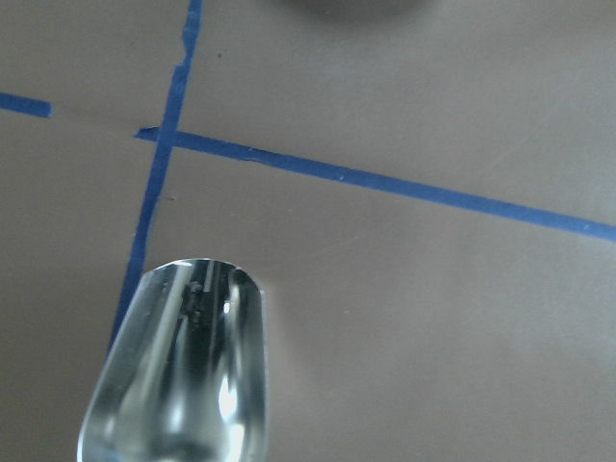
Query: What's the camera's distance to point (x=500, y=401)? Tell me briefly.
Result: The image puts point (x=500, y=401) at a depth of 296 millimeters.
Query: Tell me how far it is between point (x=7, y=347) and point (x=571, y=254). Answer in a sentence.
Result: In the real scene, point (x=7, y=347) and point (x=571, y=254) are separated by 368 millimeters, point to point.
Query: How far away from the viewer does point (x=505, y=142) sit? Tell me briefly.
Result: Point (x=505, y=142) lies at roughly 300 millimeters from the camera.
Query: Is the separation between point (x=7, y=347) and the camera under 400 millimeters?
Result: Yes.
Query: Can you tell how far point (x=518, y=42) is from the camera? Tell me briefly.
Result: The camera is separated from point (x=518, y=42) by 302 millimeters.
